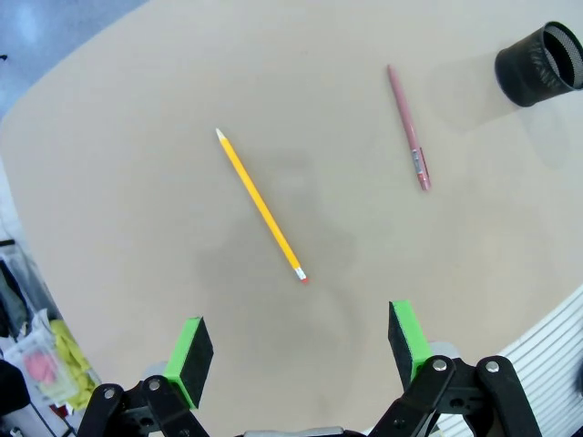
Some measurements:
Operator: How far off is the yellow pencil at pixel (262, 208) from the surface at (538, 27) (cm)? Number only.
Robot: 47.8
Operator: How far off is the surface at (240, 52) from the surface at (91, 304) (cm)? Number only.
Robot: 34.4
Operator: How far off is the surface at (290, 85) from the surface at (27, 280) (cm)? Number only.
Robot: 165.6
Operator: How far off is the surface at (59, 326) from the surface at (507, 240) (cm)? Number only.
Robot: 166.1
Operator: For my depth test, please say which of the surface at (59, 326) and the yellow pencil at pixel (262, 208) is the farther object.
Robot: surface at (59, 326)
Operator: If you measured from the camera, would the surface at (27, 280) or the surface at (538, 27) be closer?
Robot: surface at (538, 27)
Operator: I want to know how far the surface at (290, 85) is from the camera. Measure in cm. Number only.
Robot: 32.9
